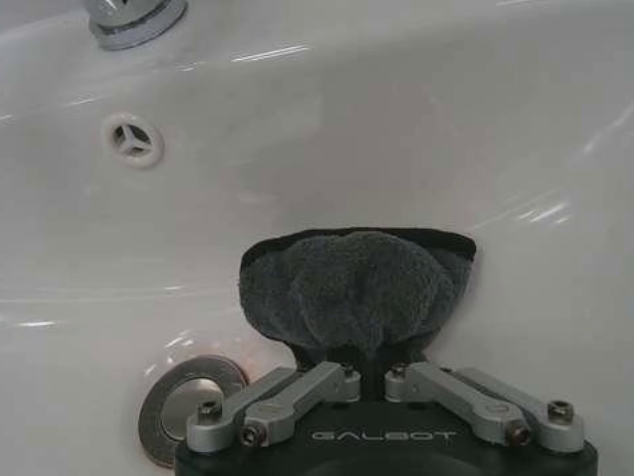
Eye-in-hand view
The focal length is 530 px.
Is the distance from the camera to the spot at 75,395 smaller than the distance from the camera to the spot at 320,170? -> no
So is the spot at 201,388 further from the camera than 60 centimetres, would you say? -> no
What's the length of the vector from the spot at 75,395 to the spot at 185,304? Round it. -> 8 centimetres
